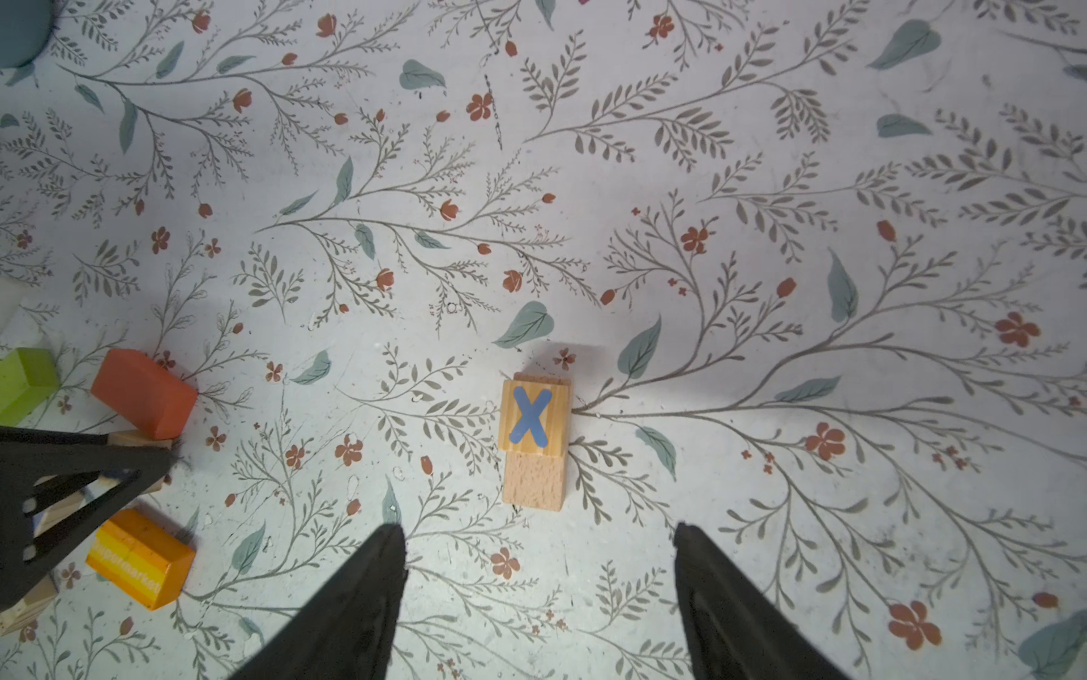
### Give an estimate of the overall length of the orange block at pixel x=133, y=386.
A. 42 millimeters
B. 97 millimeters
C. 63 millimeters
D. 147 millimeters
C

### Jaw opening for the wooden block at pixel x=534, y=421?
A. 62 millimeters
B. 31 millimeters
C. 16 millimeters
B

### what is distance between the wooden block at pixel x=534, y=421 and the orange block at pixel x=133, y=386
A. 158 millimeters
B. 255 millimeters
B

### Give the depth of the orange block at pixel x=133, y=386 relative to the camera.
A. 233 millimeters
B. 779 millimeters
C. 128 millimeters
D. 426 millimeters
A

